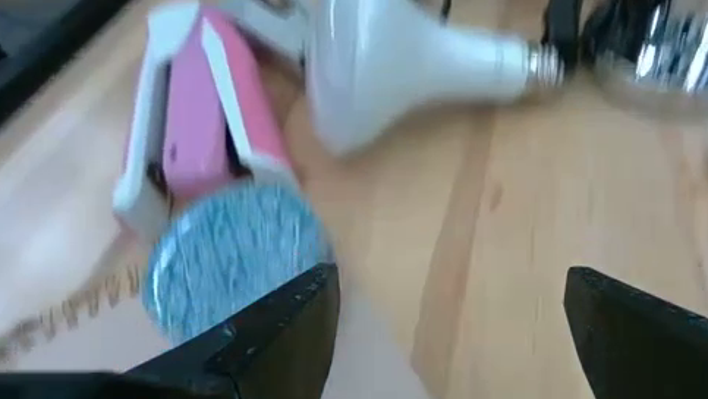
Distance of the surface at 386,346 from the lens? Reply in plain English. About 0.151m from the camera.
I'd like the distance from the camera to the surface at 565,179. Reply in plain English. Somewhere near 0.180m.
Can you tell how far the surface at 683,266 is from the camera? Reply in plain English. The depth is 0.147m.
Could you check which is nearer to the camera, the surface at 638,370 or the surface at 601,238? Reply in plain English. Looks like the surface at 638,370.
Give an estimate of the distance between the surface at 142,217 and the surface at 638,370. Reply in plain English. roughly 0.187m
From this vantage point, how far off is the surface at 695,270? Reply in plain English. The depth is 0.145m.
